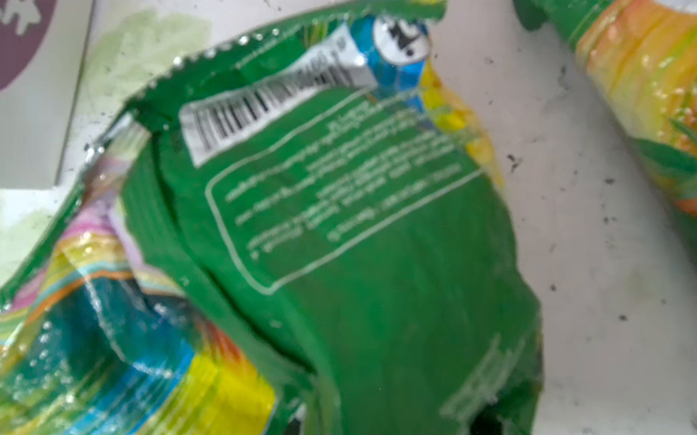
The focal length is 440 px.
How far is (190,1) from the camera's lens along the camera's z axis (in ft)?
0.426

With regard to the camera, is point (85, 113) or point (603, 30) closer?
point (603, 30)

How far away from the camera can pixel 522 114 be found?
0.374 feet

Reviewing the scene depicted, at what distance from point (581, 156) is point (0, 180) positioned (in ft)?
0.518

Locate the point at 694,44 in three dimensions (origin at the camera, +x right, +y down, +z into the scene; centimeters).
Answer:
(7.3, -3.4, 8.6)

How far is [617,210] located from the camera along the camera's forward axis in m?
0.113

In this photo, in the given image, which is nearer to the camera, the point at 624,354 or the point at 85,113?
the point at 624,354

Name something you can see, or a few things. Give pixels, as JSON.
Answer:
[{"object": "green packet", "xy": [349, 222]}]

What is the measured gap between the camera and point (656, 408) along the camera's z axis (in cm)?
11.8

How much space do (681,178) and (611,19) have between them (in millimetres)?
37

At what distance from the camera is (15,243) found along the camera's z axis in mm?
147

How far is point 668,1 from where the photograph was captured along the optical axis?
3.42 inches

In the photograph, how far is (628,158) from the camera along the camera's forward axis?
11.1 cm

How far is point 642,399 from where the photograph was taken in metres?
0.118

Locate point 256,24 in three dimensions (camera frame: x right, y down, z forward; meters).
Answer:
(-0.027, -0.053, 0.127)

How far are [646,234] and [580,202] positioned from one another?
0.019 metres

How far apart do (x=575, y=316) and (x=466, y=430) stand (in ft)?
0.213

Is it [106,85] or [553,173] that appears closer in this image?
[553,173]
